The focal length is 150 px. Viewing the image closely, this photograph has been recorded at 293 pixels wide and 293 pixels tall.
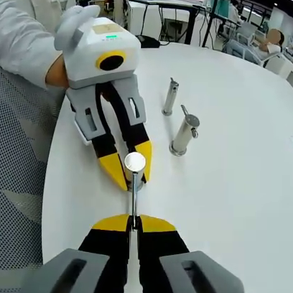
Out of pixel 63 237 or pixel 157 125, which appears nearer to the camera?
pixel 63 237

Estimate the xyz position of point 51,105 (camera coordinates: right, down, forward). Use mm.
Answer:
(-181, -81, 245)

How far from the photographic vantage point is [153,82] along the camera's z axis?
1.015ft

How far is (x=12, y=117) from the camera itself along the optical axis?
161mm

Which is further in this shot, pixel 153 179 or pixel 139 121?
pixel 153 179

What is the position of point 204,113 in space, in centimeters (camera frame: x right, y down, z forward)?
(11.3, -6.4, 27.5)

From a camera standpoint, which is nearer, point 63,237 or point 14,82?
point 63,237

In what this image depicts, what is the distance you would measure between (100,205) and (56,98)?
0.227 meters

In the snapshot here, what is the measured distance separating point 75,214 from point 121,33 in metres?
0.199

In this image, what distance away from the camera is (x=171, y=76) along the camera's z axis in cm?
33.1

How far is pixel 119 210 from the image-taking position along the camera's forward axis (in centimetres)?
17.0

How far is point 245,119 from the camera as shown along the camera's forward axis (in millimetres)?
288

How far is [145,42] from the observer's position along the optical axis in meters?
0.403

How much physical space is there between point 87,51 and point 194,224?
0.706 ft

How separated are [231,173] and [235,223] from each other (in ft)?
0.258

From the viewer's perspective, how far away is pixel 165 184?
7.62 inches

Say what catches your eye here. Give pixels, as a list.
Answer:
- thin cotter pin (134, 196)

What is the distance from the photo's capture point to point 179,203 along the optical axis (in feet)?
0.597
